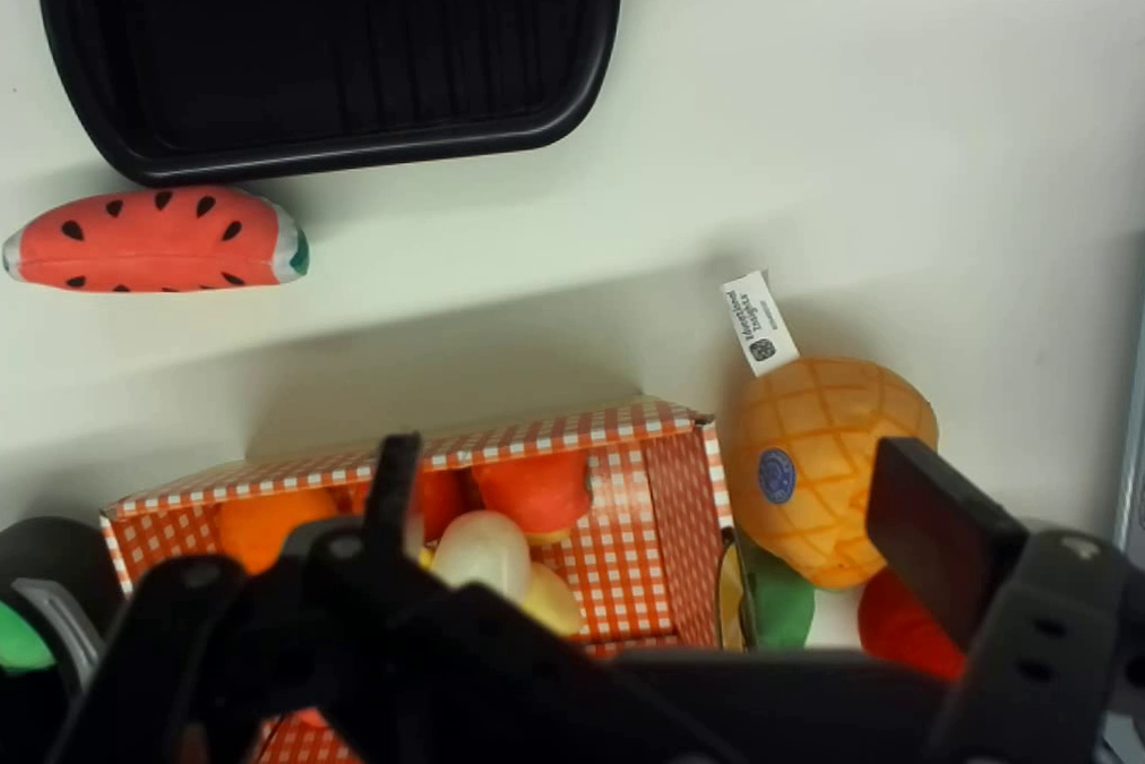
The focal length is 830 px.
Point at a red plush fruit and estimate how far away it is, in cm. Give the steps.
Location: (531, 488)
Edge pixels: (488, 508), (590, 492)
Size in the image = √((590 − 488)² + (508 − 492)²) = 103 px
Actual size ≈ 4.8 cm
Depth = focal length × actual size / size in the image = 830 × 4.8 / 103 = 38.7 cm
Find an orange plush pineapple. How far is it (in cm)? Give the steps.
Location: (823, 405)
Edge pixels: (780, 557), (864, 361)
Size in the image = √((864 − 780)² + (557 − 361)²) = 213 px
Actual size ≈ 9.1 cm
Depth = focal length × actual size / size in the image = 830 × 9.1 / 213 = 35.5 cm
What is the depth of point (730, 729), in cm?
8.4
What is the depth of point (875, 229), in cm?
38.5
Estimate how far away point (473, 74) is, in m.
0.385
